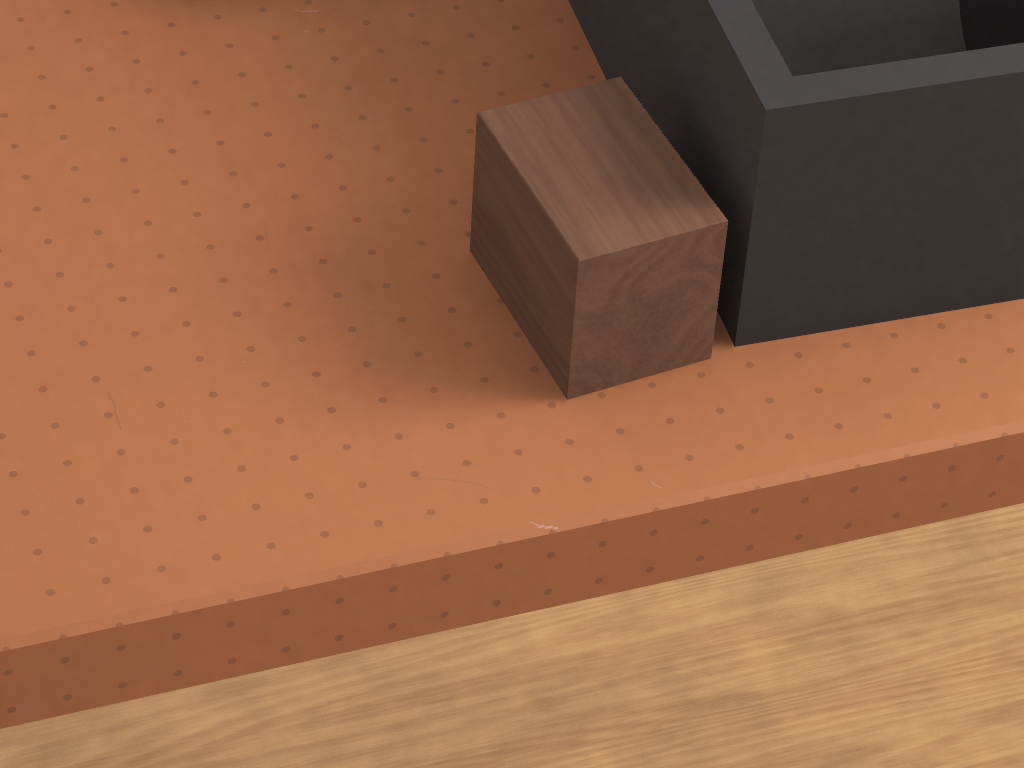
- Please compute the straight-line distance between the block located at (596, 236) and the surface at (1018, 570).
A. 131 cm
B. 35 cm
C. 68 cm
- A
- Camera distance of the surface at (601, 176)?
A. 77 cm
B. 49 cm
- A
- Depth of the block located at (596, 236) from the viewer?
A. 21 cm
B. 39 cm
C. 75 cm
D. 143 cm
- C
